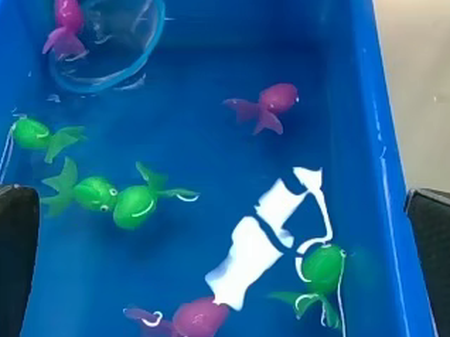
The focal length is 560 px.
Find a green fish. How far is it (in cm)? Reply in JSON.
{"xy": [31, 135], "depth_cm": 27.9}
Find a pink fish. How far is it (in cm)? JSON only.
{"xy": [280, 96], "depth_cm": 28.7}
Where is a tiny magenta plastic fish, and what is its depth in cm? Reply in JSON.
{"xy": [64, 43], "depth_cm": 31.0}
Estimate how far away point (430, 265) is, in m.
0.092
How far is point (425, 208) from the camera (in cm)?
9.3
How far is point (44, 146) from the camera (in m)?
0.287
